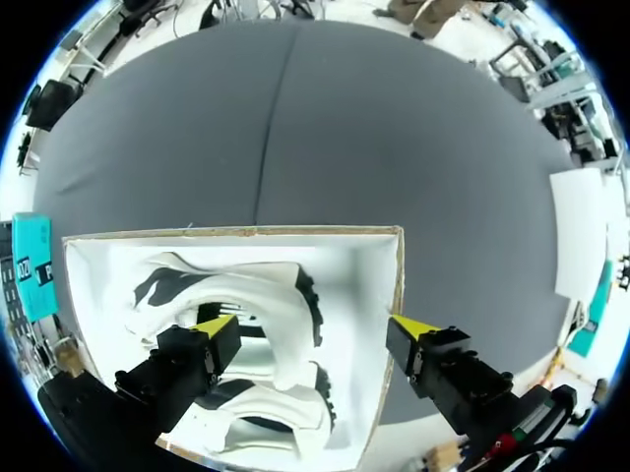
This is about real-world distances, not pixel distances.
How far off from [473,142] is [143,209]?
48.0 centimetres

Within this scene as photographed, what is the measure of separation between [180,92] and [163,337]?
322mm

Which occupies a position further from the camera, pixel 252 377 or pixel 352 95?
pixel 352 95

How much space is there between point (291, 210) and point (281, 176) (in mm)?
39

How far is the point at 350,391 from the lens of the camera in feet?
0.72

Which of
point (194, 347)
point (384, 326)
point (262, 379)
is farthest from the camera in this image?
point (262, 379)

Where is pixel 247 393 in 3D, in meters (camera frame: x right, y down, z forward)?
(-0.069, 0.152, 0.159)

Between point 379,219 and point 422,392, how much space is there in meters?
0.18

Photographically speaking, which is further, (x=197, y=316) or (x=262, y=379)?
(x=262, y=379)

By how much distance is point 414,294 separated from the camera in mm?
225

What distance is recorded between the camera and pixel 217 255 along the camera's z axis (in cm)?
20.8

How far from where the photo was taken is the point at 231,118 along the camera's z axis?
204mm

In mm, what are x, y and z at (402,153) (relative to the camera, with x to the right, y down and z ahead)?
(100, -104, 215)

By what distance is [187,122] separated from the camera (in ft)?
0.66

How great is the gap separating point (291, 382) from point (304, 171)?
225 millimetres

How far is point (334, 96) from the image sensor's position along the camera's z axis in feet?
0.68

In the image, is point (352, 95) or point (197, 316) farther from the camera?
point (352, 95)

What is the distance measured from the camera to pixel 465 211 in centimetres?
22.2

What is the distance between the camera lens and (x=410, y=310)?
0.23 m

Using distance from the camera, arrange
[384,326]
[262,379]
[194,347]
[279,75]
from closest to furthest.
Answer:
[194,347]
[384,326]
[262,379]
[279,75]

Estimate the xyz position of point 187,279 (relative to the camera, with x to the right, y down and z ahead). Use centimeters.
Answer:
(-10.9, 3.2, 14.9)

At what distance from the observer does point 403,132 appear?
0.699 ft

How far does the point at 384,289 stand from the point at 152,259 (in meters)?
0.25
